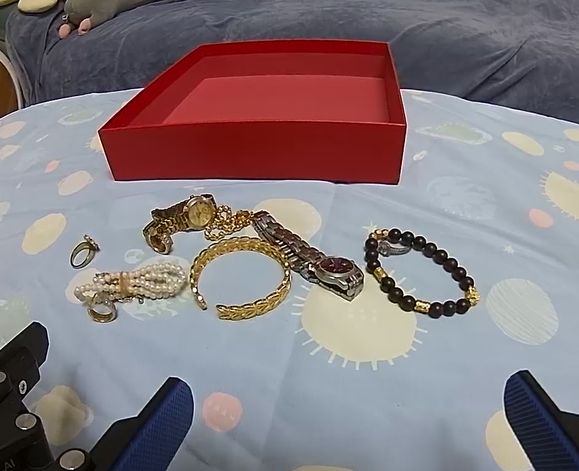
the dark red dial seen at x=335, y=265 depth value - 211 millimetres.
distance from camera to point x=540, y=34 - 744 millimetres.
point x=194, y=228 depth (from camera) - 252 millimetres.
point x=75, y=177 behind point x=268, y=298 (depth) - 119 millimetres.
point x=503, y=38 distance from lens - 721 millimetres.
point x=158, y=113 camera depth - 373 millimetres.
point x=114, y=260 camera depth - 237 millimetres.
